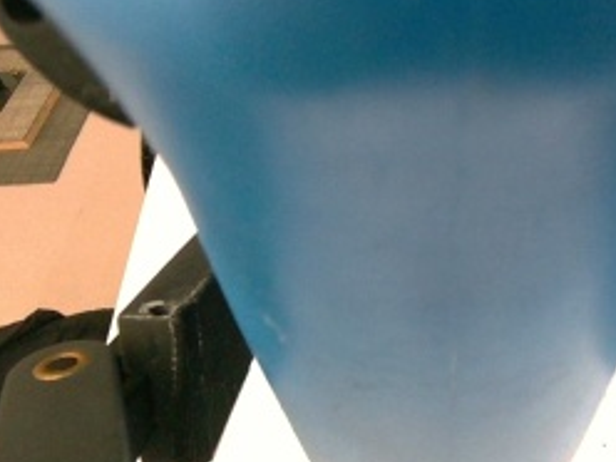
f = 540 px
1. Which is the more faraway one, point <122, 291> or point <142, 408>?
Point <122, 291>
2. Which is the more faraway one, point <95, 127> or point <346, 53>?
Point <95, 127>
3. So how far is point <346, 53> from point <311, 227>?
1.9 cm
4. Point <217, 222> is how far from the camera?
6.1 cm
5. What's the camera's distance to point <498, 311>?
5.9 cm
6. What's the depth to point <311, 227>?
5.4 cm
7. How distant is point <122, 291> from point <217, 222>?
23.7 cm
